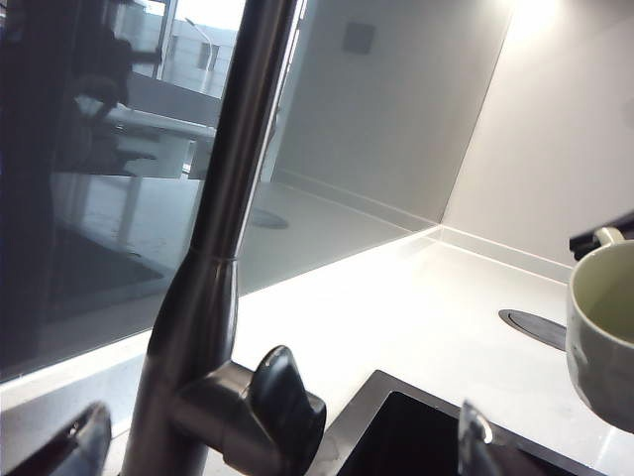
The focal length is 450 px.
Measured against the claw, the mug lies right.
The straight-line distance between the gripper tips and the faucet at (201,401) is 129 mm.
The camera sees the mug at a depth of 261 mm.
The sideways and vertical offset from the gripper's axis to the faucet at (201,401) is 49 mm left and 87 mm down.
